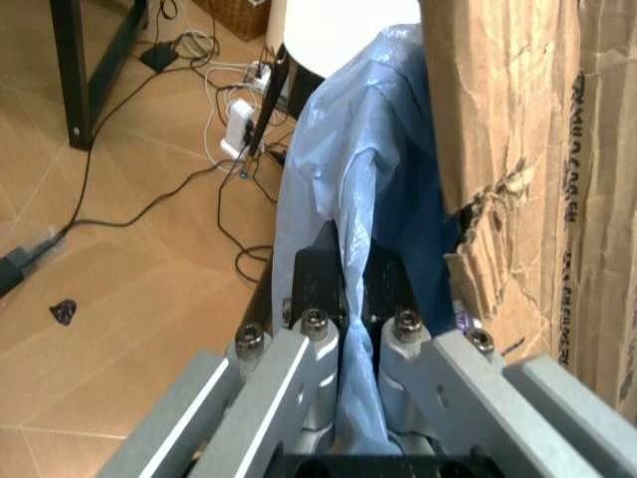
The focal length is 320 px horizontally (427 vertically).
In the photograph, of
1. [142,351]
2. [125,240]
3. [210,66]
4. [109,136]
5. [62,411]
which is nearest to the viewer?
[62,411]

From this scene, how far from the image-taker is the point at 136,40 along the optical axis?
1.418 metres

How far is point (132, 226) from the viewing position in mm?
976

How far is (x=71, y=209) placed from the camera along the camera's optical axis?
926 millimetres

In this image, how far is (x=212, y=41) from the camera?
167.0cm

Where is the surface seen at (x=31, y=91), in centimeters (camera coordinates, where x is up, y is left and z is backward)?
(38.1, 96.0, -107.6)

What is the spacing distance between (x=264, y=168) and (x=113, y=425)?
85.5cm

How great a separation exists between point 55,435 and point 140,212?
50.4 centimetres

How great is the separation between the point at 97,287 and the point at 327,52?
0.852 m

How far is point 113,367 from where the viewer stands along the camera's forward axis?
773mm

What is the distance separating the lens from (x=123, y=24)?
132.5cm

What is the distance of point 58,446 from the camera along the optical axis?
2.183 ft

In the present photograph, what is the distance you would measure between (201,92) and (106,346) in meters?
0.943

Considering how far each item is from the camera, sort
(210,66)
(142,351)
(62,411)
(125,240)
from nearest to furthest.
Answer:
(62,411)
(142,351)
(125,240)
(210,66)

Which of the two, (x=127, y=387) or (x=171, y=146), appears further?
(x=171, y=146)

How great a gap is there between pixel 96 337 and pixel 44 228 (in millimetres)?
293

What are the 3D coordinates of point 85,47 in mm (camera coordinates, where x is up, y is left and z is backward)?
(589, 933, -1286)

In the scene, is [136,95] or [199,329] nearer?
[199,329]

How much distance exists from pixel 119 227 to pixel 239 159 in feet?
1.588

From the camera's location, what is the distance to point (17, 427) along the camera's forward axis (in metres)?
0.657

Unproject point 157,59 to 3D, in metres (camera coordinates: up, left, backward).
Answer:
(0.602, 0.696, -1.403)

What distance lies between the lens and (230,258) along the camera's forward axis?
1058mm
